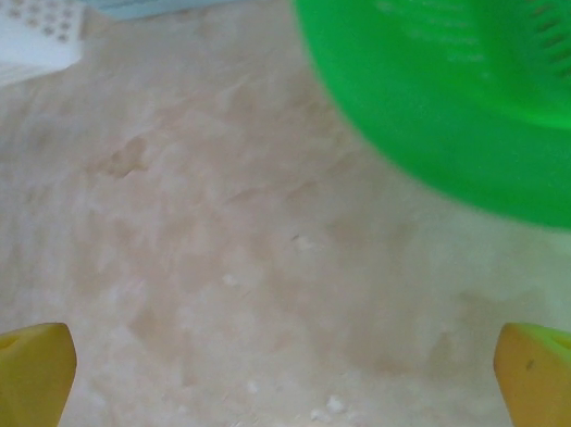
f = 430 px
> If I'm the end effector, what's the offset to the white basket at <1, 35> from my fingertips? Reply in plain English.
19.8cm to the left, 3.7cm up and 24.7cm forward in the gripper frame.
